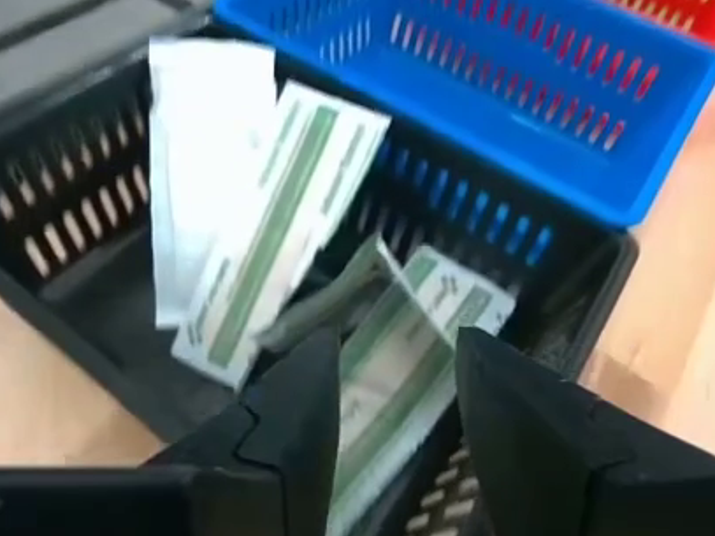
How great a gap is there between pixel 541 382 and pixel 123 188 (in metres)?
0.152

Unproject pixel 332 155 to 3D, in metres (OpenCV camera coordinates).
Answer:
(-0.007, -0.034, 0.170)

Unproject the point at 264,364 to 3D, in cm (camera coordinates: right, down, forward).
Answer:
(-2.8, 2.9, 17.2)

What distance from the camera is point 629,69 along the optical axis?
0.224m

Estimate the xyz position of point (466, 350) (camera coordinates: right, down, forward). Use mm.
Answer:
(19, 14, 98)

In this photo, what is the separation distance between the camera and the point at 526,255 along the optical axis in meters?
0.167

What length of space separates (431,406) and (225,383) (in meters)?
0.059

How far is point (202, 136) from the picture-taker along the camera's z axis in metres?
0.173

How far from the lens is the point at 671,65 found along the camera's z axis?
21.5cm

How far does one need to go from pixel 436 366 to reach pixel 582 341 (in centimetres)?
4.6

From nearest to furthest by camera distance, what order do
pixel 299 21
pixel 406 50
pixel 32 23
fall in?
1. pixel 299 21
2. pixel 406 50
3. pixel 32 23

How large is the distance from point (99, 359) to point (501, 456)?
0.079 metres

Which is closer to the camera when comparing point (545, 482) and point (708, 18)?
point (545, 482)

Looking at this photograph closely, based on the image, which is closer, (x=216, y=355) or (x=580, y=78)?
(x=216, y=355)

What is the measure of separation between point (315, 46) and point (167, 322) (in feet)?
0.450

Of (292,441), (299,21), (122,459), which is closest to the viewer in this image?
(292,441)

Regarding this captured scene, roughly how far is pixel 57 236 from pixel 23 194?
0.018 metres

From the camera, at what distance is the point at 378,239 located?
17.8 cm

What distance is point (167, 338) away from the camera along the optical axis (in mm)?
173

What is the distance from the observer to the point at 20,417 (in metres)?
0.156

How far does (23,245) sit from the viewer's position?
0.537 ft

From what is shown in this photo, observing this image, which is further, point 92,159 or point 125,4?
point 125,4

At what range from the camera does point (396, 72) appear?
0.269 m
